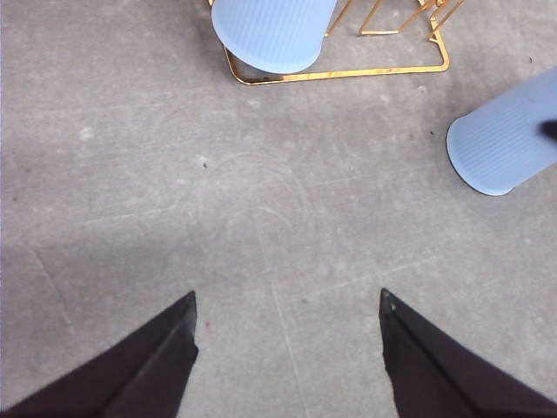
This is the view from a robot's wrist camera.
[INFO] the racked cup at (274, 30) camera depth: 26cm
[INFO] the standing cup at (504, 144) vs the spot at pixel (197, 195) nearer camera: The spot at pixel (197, 195)
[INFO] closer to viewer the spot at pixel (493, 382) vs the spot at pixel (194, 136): The spot at pixel (493, 382)
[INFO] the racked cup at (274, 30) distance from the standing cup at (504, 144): 21cm
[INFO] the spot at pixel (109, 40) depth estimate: 30cm
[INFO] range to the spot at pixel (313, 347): 28cm
